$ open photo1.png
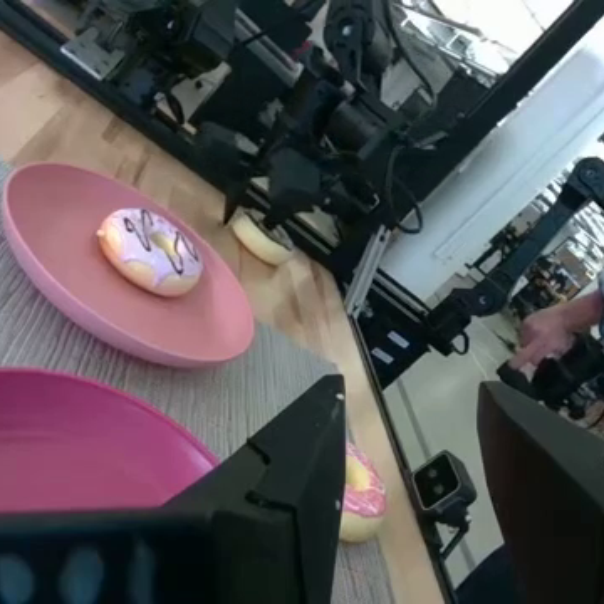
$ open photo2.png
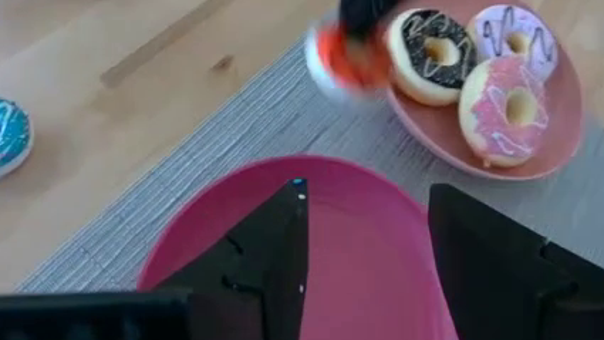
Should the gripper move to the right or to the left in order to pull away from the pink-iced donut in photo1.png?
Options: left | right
right
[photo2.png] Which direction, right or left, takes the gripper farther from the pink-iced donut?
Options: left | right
left
